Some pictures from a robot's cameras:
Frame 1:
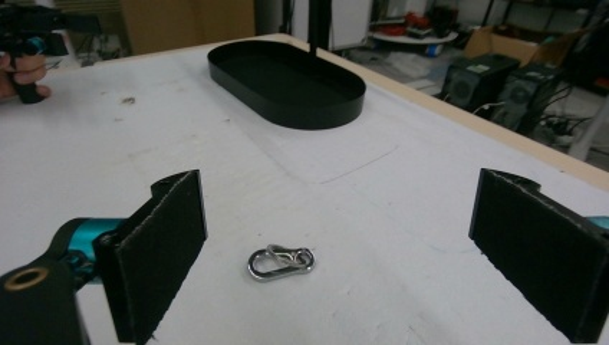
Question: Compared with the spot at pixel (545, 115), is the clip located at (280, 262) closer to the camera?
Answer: yep

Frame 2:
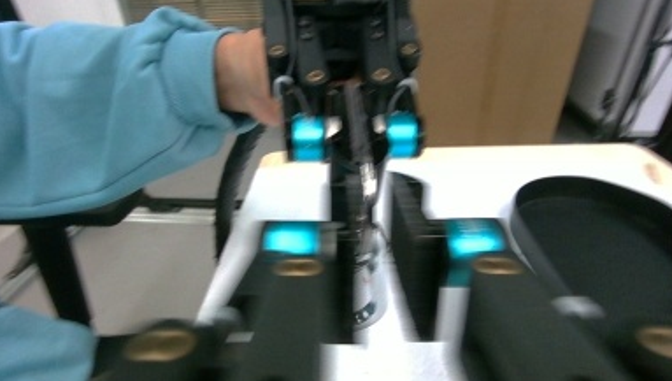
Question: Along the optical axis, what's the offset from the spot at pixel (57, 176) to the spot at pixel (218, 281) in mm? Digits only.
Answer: 51

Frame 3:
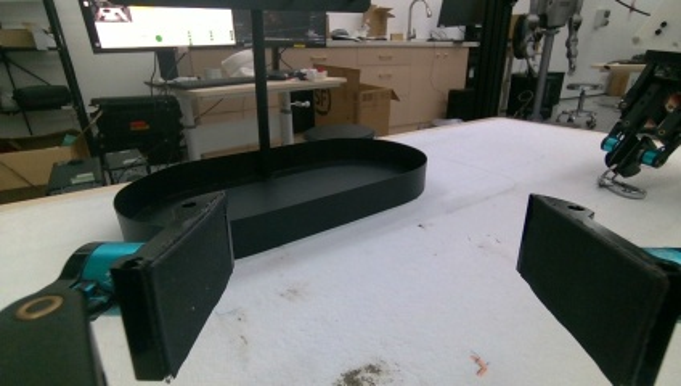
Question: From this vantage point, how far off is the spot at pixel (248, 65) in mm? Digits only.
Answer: 1740

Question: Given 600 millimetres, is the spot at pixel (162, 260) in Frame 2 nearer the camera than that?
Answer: nope

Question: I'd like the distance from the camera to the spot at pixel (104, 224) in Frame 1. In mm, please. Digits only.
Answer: 72

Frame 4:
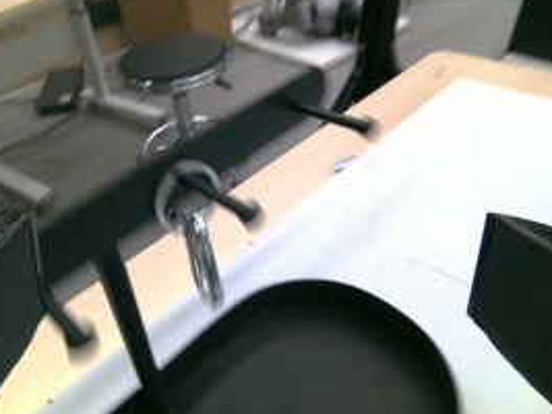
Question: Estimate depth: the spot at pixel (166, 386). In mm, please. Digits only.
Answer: 285

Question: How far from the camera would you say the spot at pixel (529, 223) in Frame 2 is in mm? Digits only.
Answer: 403

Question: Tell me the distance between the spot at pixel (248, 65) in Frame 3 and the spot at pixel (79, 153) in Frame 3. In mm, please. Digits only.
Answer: 1261

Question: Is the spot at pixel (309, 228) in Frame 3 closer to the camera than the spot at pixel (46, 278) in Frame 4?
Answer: nope

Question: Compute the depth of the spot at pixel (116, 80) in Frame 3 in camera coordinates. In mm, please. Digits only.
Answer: 2587

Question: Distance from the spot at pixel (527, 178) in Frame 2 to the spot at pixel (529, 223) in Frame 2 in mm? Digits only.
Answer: 110

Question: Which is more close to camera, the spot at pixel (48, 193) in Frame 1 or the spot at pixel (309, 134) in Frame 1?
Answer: spot at pixel (48, 193) in Frame 1

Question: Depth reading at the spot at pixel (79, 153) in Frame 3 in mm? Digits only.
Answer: 2116

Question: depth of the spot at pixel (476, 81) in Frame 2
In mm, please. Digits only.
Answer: 1798

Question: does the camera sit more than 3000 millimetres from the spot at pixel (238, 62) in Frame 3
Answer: nope

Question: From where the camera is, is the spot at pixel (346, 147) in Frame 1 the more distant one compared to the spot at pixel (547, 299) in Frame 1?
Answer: yep

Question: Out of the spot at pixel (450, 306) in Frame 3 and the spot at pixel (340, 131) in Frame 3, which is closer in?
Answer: spot at pixel (450, 306) in Frame 3

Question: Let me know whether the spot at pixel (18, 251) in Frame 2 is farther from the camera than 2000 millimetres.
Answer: nope

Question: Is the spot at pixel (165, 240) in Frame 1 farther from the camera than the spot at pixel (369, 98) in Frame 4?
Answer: nope

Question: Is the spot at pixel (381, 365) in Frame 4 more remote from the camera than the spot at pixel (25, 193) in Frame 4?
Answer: nope

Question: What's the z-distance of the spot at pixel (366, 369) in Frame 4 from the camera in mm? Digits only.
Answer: 310

